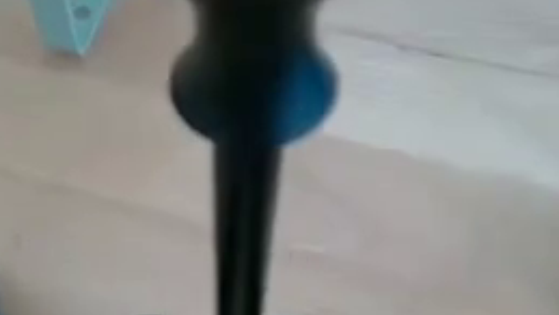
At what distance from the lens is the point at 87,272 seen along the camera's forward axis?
234mm

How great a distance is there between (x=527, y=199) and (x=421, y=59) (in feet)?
0.21

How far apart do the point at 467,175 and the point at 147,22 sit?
133 millimetres

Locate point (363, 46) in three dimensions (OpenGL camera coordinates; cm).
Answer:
(3.0, 4.2, -28.5)

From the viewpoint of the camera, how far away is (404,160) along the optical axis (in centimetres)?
26.6

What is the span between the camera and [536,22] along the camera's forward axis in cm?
29.7

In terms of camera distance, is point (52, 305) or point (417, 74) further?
point (417, 74)

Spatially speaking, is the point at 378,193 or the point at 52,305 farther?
the point at 378,193

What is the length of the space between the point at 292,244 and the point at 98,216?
6.9 centimetres

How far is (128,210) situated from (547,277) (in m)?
0.14

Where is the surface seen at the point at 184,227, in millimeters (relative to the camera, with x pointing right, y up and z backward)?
(-34, -25, -245)

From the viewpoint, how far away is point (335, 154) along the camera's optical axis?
264mm

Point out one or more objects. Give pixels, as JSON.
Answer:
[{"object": "black candle stick holder", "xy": [242, 206]}]

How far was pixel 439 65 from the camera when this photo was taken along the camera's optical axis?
0.28 m

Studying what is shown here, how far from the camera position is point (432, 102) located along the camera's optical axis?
27.7cm

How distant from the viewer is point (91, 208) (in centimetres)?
24.4

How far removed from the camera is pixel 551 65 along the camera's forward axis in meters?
0.29
